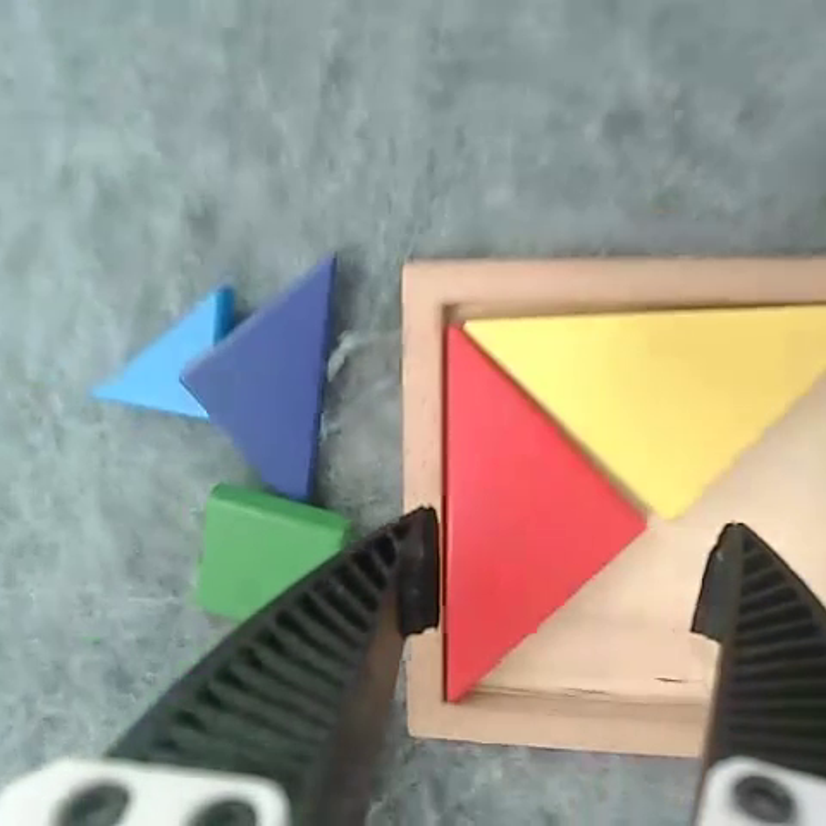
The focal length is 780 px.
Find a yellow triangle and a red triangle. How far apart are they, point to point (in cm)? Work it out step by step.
Yellow triangle: pixel (663, 394), depth ≈ 18.6 cm
Red triangle: pixel (537, 520), depth ≈ 19.6 cm
Gap across the image ≈ 4.3 cm
Depth gap = 19.6 - 18.6 = 1.0 cm
Distance = sqrt(gap across the image^2 + depth gap^2) = sqrt(4.3^2 + 1.0^2) = 4.4 cm
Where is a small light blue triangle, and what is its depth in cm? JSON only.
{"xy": [147, 382], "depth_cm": 20.8}
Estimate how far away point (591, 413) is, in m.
0.190
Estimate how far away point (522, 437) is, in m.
0.194
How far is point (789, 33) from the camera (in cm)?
18.0
